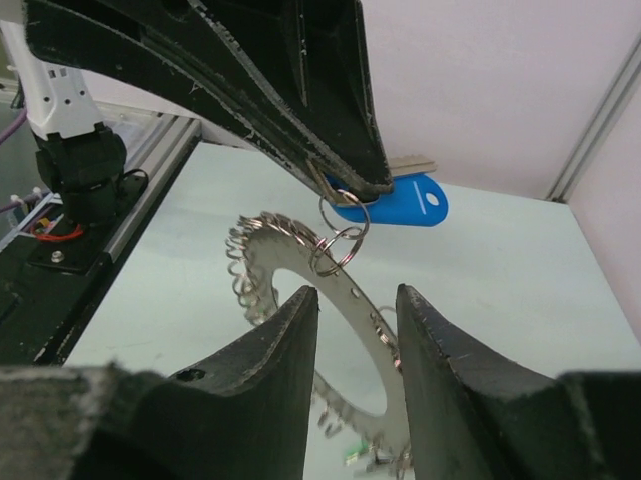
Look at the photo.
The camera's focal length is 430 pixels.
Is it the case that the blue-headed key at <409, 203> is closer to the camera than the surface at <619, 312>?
yes
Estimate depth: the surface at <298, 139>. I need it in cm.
13.2 cm
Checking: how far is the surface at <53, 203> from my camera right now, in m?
0.634 m
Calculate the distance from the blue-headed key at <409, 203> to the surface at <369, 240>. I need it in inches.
20.2 in
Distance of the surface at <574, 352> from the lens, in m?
0.537 m
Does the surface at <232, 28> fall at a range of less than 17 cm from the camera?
yes
